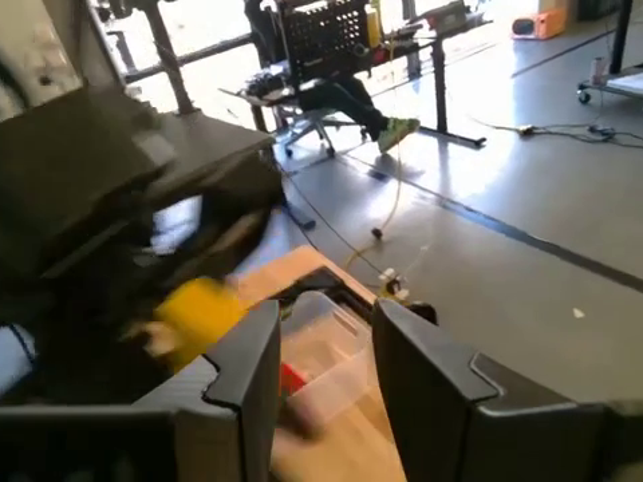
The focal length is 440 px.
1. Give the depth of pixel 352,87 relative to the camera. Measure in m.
2.65 meters
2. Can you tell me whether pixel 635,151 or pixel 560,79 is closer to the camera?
Pixel 635,151
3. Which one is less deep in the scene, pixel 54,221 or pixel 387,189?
Pixel 54,221
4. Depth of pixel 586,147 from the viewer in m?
2.81 meters
